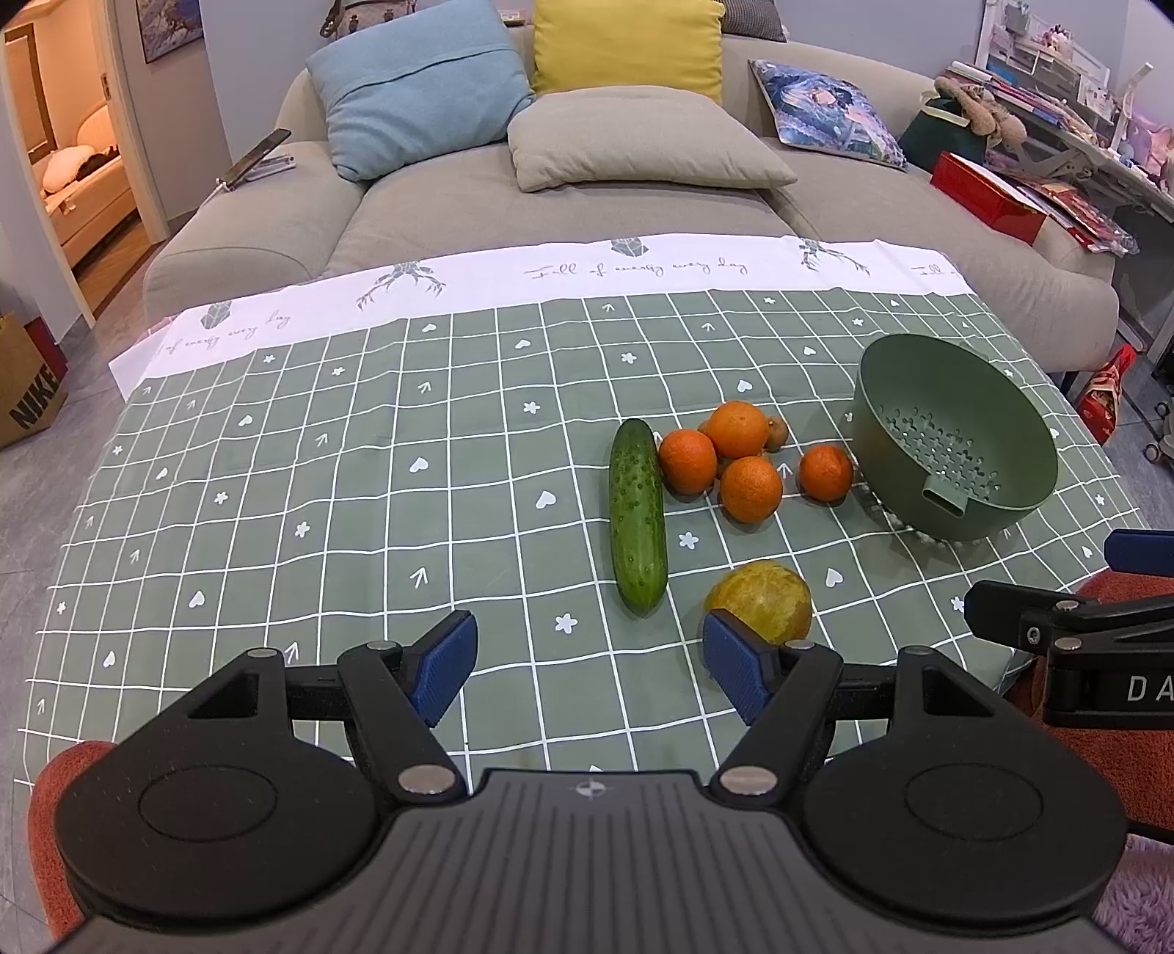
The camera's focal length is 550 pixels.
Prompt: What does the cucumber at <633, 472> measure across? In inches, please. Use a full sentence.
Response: The real-world width of the cucumber at <633, 472> is close to 1.3 in.

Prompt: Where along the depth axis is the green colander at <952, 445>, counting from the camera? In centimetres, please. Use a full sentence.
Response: Seen from the camera, the green colander at <952, 445> lies at a depth of 43.5 cm.

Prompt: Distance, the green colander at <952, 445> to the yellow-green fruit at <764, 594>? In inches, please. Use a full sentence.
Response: Measured in 3D, the distance from the green colander at <952, 445> to the yellow-green fruit at <764, 594> is 12.2 in.

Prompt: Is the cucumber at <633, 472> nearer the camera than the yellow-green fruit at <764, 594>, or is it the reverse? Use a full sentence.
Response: Of the cucumber at <633, 472> and the yellow-green fruit at <764, 594>, nearest the camera position is the yellow-green fruit.

